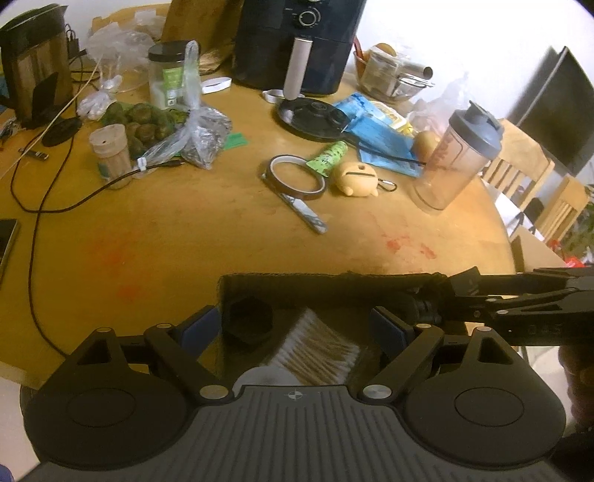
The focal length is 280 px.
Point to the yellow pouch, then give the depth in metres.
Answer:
(355, 179), 0.352 metres

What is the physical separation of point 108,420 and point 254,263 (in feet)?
0.812

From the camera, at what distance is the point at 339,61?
0.461 m

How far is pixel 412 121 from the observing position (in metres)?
0.518

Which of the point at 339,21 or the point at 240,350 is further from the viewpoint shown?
the point at 339,21

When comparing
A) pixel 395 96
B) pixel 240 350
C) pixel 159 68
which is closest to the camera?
pixel 240 350

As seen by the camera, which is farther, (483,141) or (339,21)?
(339,21)

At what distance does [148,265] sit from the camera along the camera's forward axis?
25.7 cm

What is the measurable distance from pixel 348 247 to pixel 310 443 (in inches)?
11.60

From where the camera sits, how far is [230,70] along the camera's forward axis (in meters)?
0.532

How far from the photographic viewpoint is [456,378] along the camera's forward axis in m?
0.060

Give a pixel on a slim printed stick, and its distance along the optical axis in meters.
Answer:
(306, 213), 0.329 meters

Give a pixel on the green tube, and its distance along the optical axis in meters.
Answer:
[329, 158], 0.385 meters

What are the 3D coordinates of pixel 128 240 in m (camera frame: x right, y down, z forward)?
(-0.183, -0.010, 0.266)

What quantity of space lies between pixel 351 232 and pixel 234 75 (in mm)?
429

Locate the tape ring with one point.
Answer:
(295, 177)

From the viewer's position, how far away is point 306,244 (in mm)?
318

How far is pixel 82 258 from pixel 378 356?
32.6 cm

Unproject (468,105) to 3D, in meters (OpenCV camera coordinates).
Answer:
(0.360, -0.301, 0.437)

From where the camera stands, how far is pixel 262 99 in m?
0.480

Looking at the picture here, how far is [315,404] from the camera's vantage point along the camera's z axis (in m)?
0.057
